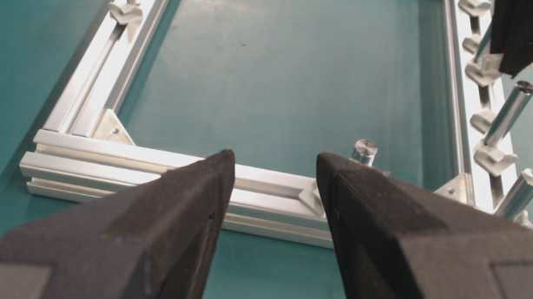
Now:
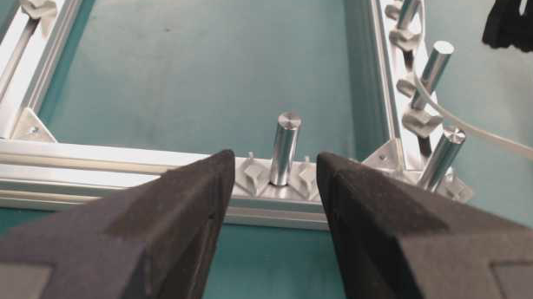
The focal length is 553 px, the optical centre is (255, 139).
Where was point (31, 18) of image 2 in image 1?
[118, 24]
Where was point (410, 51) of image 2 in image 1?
[486, 86]
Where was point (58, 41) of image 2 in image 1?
[140, 47]
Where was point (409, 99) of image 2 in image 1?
[482, 135]
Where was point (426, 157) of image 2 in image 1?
[497, 196]
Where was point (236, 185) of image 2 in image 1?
[301, 203]
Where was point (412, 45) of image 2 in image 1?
[489, 80]
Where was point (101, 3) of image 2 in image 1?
[183, 13]
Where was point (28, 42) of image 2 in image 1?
[113, 46]
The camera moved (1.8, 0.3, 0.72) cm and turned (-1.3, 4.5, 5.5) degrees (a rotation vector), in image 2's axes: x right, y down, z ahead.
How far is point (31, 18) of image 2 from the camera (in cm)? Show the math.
In image 1: (118, 24)
Lens distortion: small
Without the rotation = (118, 24) rotated by (1.3, -4.5, -5.5) degrees = (59, 24)
Shift in x = 59 - 31 = 28 px
Pixels from centre = 59 - 255 = -196 px
Depth = (focal length × move right - pixels from centre × move ahead) / shift = (553 × 1.8 - (-196) × 0.72) / 28 = (995.4 - (-141.12)) / 28 = 1136.52 / 28 = 40.6 cm
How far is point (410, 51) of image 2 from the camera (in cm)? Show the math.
In image 1: (486, 86)
Lens distortion: small
Without the rotation = (486, 86) rotated by (1.3, -4.5, -5.5) degrees = (431, 56)
Shift in x = 431 - 410 = 21 px
Pixels from centre = 431 - 255 = 176 px
Depth = (focal length × move right - pixels from centre × move ahead) / shift = (553 × 1.8 - 176 × 0.72) / 21 = (995.4 - 126.72) / 21 = 868.68 / 21 = 41.4 cm
